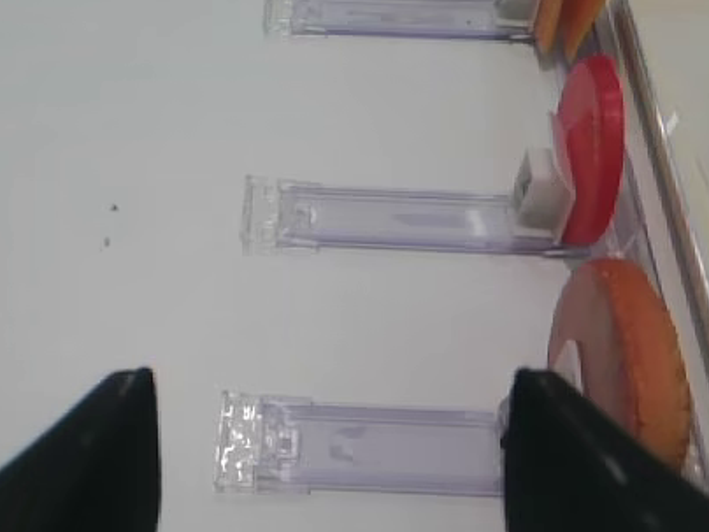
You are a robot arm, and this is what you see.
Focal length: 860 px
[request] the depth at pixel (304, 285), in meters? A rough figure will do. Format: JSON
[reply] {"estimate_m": 0.39}
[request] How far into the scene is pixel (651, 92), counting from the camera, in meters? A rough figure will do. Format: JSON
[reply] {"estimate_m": 0.45}
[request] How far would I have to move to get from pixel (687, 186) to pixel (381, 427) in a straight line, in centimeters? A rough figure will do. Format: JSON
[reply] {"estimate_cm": 20}
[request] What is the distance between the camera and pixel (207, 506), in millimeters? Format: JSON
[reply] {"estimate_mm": 328}
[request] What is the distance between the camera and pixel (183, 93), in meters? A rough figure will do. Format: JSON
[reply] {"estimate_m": 0.45}
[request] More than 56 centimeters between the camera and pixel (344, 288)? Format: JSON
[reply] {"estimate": false}
